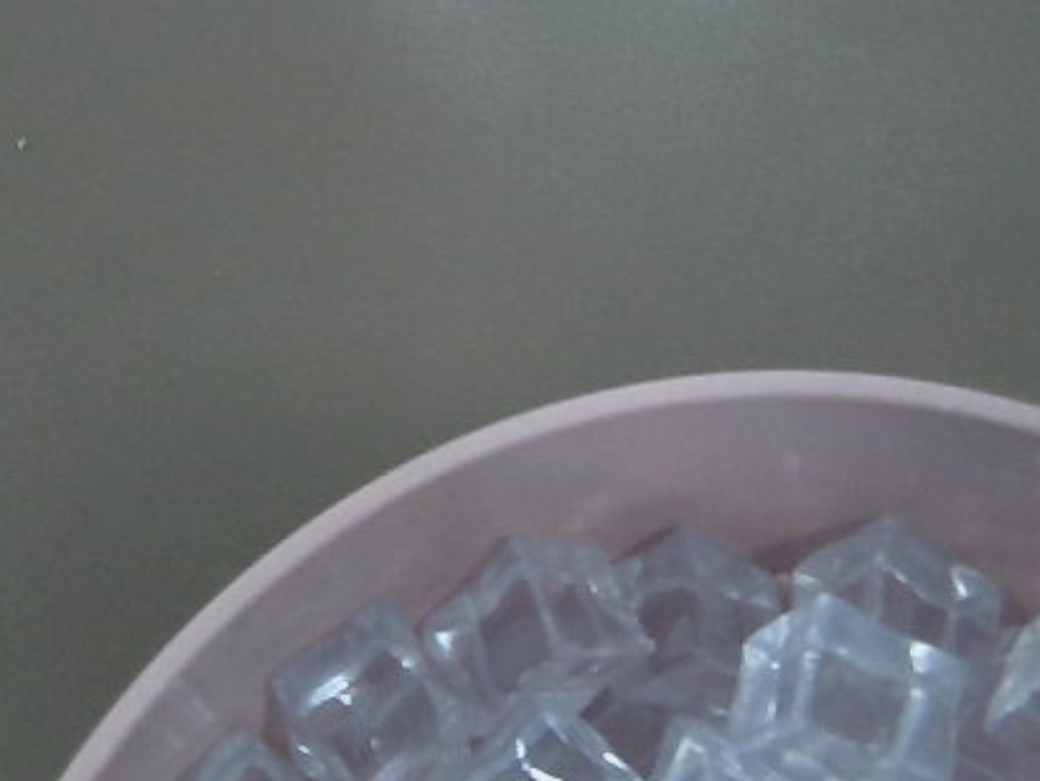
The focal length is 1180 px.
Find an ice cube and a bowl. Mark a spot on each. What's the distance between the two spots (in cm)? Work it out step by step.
Ice cube: pixel (842, 705), depth ≈ 17.0 cm
Bowl: pixel (769, 464), depth ≈ 17.0 cm
Gap in the image plane ≈ 3.6 cm
Depth gap = 17.0 - 17.0 = 0.0 cm
Total distance = √(gap in the image plane² + depth gap²) = √(3.6² + 0.0²) = 3.6 cm
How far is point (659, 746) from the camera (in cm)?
17.2
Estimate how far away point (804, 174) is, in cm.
28.0
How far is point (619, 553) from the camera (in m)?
0.183
